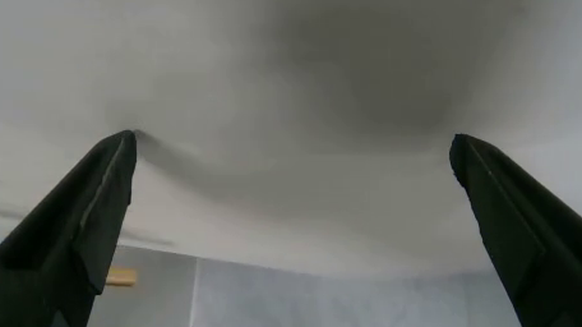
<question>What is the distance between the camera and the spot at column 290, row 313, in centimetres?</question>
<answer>About 78.4 centimetres from the camera.</answer>
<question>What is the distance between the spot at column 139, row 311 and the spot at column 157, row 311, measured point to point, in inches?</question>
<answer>It's about 1.6 inches.</answer>
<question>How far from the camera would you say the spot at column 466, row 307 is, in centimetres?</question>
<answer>Looks like 63.4 centimetres.</answer>
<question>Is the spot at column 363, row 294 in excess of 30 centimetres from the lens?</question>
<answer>yes</answer>
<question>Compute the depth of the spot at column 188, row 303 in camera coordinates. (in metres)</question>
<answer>I'd say 0.844 metres.</answer>
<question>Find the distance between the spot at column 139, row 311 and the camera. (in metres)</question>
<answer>That's 0.752 metres.</answer>
